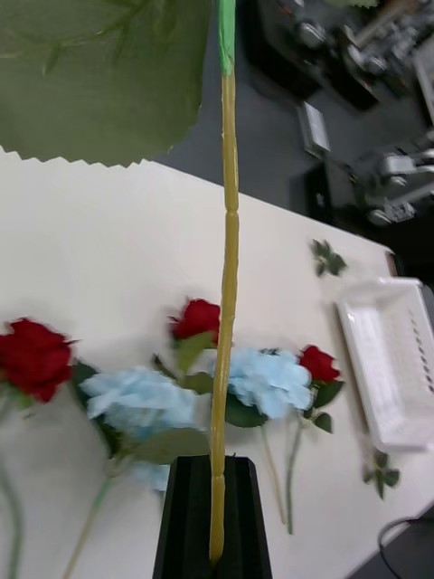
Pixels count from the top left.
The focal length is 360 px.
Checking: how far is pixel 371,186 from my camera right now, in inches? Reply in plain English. Maybe 91.3 inches.
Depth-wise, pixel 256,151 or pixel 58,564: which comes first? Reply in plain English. Pixel 58,564, I think.
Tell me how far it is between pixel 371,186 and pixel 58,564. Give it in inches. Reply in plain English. Estimated: 97.8 inches.
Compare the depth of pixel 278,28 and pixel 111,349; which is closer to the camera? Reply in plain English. pixel 111,349
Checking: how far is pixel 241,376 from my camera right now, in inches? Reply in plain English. It's about 20.1 inches away.
